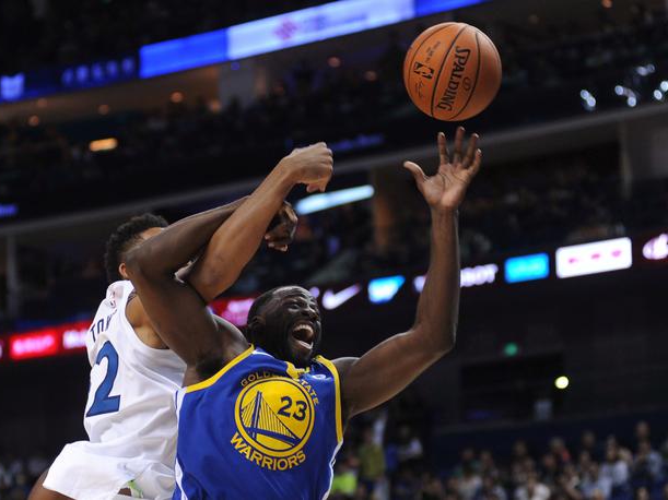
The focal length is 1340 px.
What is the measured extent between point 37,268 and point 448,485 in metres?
15.8

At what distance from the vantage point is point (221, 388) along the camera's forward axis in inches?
164

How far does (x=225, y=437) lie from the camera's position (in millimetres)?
4136

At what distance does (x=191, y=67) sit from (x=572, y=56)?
34.7 feet

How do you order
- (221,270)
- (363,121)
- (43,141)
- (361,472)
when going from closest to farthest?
(221,270) → (361,472) → (363,121) → (43,141)

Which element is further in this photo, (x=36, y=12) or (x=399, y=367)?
(x=36, y=12)

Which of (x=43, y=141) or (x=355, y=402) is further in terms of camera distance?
(x=43, y=141)

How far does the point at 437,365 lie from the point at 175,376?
1988 centimetres

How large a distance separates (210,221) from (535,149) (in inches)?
939

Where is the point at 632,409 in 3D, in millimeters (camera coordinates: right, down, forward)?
(4797, 2574, 21479)

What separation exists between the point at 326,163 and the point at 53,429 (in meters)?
27.2

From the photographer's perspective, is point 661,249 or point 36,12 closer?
point 661,249

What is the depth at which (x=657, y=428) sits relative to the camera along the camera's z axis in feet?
69.0

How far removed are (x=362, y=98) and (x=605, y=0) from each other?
5718 mm

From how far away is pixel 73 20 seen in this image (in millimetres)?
34616

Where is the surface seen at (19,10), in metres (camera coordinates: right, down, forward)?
(-8.18, -6.24, 34.85)

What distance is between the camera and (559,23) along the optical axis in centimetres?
2923

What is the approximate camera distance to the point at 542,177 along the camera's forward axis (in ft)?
90.7

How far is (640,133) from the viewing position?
2571 centimetres

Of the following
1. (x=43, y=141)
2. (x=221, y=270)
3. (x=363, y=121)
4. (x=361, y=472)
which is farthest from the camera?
(x=43, y=141)

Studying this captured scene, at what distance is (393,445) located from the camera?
873 inches

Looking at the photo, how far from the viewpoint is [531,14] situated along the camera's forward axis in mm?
28983

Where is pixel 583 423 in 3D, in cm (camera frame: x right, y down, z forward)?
(401, 279, 2149)
